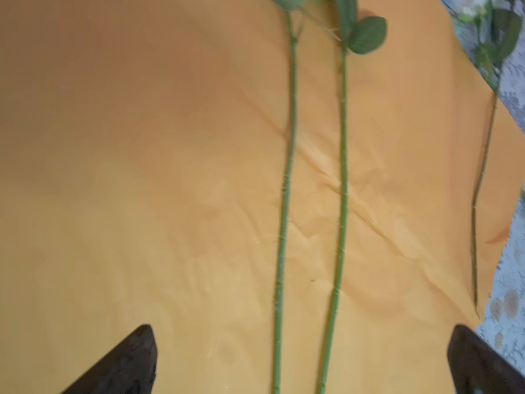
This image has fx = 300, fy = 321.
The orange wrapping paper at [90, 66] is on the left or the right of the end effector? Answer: Left.
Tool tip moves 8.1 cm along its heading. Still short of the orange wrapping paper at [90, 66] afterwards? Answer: Yes.
